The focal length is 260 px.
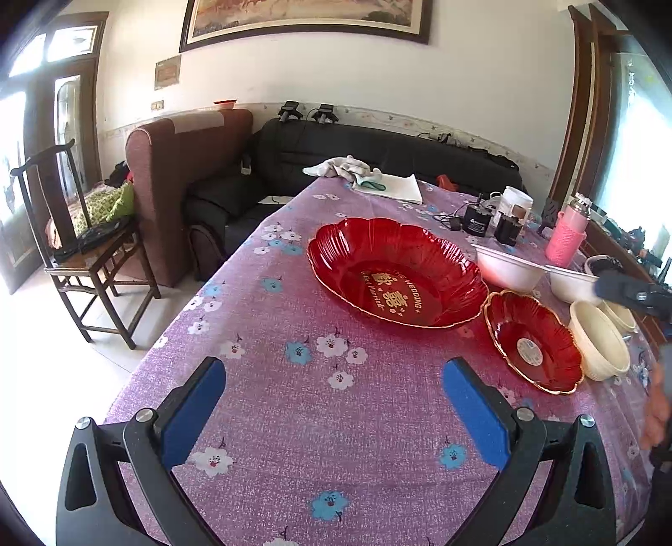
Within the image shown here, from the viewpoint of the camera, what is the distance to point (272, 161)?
144.2cm

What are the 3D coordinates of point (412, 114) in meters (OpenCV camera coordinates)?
(0.523, -1.134, 1.418)

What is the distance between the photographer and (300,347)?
0.725ft

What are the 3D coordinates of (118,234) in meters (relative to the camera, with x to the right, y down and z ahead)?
(-0.974, -0.218, 0.845)

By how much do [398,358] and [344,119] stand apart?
1.735m

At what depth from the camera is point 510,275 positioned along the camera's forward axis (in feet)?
0.929

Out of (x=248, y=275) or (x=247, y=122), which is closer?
(x=248, y=275)

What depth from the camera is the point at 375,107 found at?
1.431 meters

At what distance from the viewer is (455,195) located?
2.157 feet

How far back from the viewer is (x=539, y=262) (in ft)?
1.441

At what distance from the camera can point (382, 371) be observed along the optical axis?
0.697ft

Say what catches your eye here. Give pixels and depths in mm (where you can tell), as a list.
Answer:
- framed painting [306, 18]
- brown armchair [176, 167]: 1001 mm
- white wall [482, 71]
- dark wooden chair [59, 203]
- folded white cloth [390, 187]: 640 mm
- pale floor [55, 348]

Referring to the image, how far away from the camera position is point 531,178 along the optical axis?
1432 millimetres

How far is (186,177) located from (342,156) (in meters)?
0.902

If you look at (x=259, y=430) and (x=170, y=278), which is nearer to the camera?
(x=259, y=430)

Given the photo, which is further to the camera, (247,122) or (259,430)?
(247,122)

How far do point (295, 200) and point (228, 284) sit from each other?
27.4 centimetres

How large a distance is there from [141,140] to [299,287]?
1.124 metres
